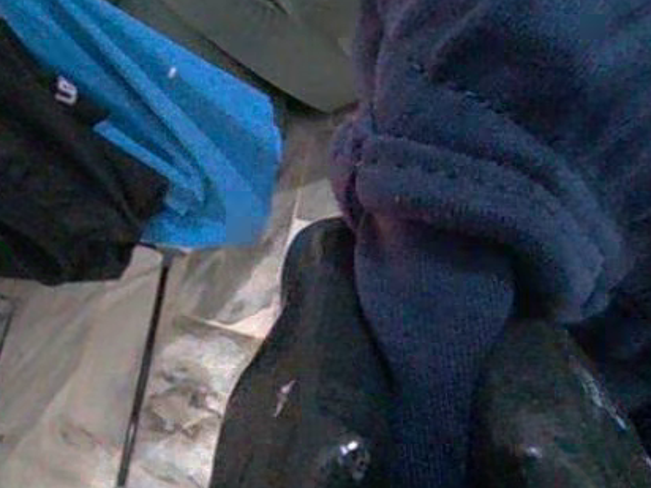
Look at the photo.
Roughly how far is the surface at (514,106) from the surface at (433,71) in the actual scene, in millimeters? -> 10 millimeters
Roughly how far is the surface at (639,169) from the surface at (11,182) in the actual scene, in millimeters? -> 854 millimeters
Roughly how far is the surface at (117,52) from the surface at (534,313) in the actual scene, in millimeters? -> 949 millimeters
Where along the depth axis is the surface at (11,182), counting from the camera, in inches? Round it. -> 32 inches
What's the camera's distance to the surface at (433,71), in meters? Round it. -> 0.07 meters
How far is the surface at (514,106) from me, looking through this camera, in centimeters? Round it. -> 7 centimeters
